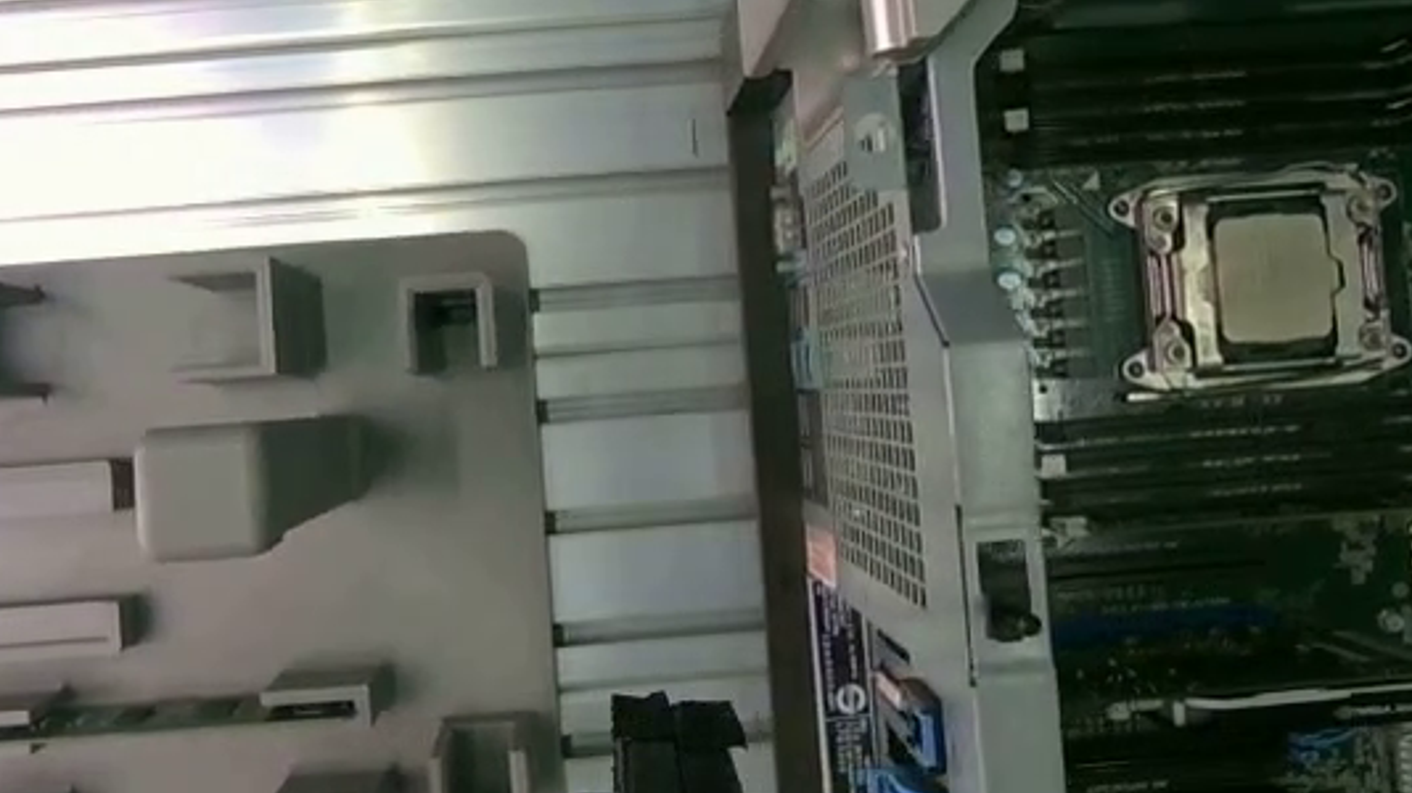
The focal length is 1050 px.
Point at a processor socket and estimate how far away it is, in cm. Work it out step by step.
Pixel: (1265, 265)
Edges: (1145, 287), (1383, 271)
Size in pixels = sqrt((1383 - 1145)**2 + (287 - 271)**2) = 239 px
Physical size ~ 8.4 cm
Distance from the camera = focal length * physical size / size in pixels = 1050 * 8.4 / 239 = 36.9 cm
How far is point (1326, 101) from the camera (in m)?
0.36
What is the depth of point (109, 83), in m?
0.38
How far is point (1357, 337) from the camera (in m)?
0.36
